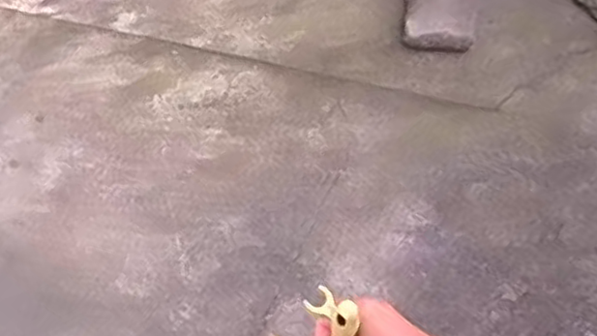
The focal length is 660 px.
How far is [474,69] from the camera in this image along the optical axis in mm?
1819

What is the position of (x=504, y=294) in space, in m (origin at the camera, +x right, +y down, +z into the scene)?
(0.431, 0.264, 1.492)

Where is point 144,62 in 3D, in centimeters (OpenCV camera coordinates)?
(-43.7, -29.9, 181.7)

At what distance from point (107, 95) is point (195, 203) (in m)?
0.425

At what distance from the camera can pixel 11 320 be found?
1.468 metres

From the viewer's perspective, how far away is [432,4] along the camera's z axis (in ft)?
6.188

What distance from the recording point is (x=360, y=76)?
1808 mm

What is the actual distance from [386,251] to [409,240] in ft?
0.197

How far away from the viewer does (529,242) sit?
1.562 m

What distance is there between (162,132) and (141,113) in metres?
0.084

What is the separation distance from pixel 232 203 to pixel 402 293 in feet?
1.431

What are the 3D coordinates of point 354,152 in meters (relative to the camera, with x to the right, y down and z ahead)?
(0.136, -0.043, 1.694)

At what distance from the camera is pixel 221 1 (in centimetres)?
197.1

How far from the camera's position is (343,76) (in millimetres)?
1810

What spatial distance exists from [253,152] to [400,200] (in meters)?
0.374

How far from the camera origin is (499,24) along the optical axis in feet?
6.158

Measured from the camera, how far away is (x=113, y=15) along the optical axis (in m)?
1.912
